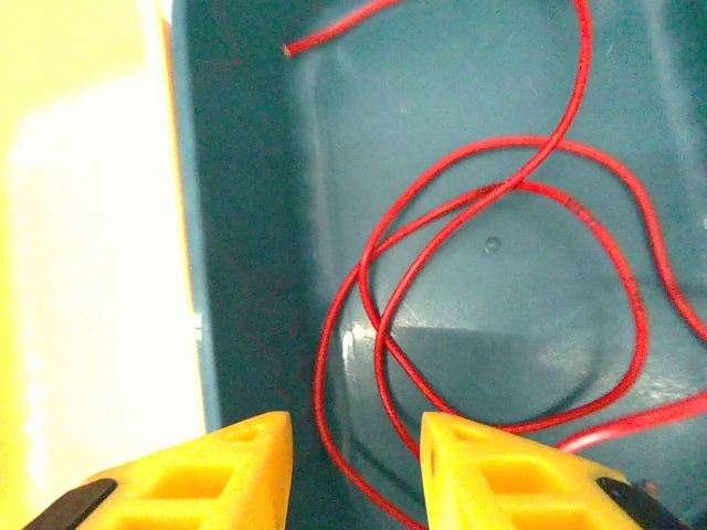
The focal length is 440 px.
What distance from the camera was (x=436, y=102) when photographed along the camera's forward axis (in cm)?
16.8

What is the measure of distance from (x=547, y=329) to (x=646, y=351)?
31mm

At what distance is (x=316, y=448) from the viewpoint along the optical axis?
15.7 cm

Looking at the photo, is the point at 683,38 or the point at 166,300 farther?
the point at 166,300

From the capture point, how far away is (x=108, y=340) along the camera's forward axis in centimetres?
20.7

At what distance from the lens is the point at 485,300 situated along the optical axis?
15.8cm

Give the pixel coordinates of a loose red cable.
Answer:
(503, 189)

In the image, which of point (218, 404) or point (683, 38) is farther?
point (683, 38)

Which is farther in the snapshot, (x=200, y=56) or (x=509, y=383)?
(x=509, y=383)

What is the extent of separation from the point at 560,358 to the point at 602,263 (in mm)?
35

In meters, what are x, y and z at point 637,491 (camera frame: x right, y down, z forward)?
(0.040, 0.032, 0.061)

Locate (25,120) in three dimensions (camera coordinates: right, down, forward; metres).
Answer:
(-0.167, -0.076, 0.218)

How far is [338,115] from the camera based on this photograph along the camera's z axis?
0.178 m

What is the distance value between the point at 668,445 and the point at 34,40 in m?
0.282

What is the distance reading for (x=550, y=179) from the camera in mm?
153

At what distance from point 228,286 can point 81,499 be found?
0.242ft

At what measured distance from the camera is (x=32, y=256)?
22.2 cm

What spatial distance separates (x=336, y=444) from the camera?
0.536 ft
